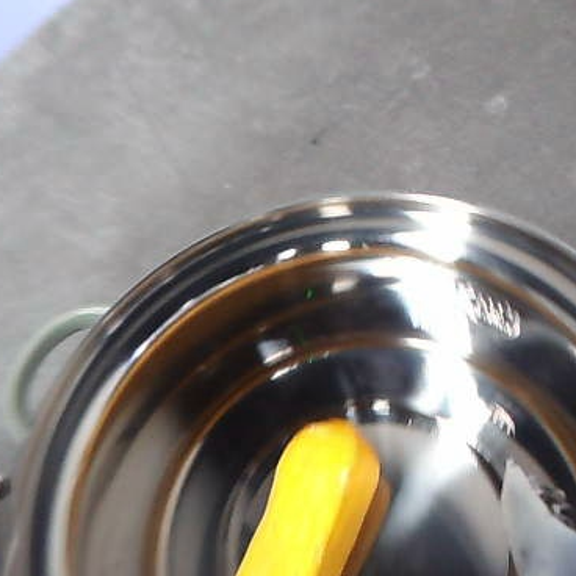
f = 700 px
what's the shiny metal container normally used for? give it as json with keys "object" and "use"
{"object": "metal pot", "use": "cooking or holding food"}
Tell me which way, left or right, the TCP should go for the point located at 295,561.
Right
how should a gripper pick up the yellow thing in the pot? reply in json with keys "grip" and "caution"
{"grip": "close gently across its narrow sides", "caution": "avoid bumping the metal wall on the way out"}
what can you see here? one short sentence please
a shiny metal pot with a pale green handle and a long yellow object inside, on a grey surface.
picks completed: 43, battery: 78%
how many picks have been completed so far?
43 picks
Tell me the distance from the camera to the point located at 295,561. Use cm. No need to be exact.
28 centimeters
